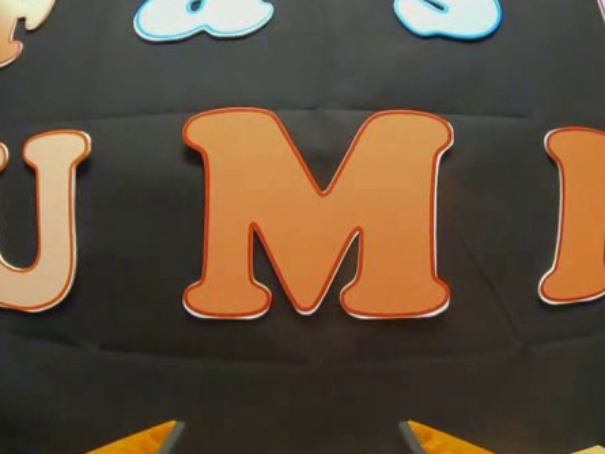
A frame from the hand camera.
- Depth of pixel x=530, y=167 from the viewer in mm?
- 586 millimetres
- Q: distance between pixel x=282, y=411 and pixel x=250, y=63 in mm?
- 582 millimetres
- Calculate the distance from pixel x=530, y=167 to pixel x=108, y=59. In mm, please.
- 683 millimetres
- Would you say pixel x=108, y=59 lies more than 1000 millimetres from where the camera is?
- no
